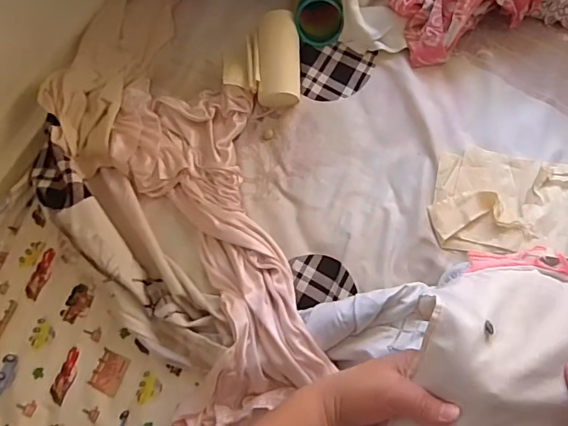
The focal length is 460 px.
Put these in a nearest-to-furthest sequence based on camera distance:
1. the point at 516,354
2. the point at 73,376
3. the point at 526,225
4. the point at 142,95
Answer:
the point at 516,354, the point at 526,225, the point at 73,376, the point at 142,95

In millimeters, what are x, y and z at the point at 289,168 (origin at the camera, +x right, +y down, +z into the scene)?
(17, -78, 815)

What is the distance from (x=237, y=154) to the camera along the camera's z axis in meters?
0.818

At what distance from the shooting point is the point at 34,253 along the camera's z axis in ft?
2.794

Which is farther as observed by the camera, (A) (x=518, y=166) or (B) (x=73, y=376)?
(B) (x=73, y=376)

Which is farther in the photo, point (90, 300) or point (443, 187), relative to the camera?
point (90, 300)

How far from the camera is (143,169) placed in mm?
822

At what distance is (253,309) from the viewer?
2.376 ft

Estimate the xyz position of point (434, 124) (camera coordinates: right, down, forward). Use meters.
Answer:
(0.268, -0.157, 0.773)

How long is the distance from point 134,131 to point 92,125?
2.85 inches

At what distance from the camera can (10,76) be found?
0.886 m

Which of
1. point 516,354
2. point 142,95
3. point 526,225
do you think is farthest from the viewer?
point 142,95

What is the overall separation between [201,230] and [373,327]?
315 mm

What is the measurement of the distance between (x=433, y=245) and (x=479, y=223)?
0.277ft

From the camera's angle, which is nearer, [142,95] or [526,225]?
[526,225]

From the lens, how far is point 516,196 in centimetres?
70.8

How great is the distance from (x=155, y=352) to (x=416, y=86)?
0.609m

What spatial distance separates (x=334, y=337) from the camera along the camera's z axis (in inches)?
27.01

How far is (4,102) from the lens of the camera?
0.882m

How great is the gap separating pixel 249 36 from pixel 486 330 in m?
0.677

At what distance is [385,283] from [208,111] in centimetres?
41.6

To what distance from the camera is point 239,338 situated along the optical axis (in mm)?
700

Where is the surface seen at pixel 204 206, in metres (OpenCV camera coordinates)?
(-0.116, -0.013, 0.787)
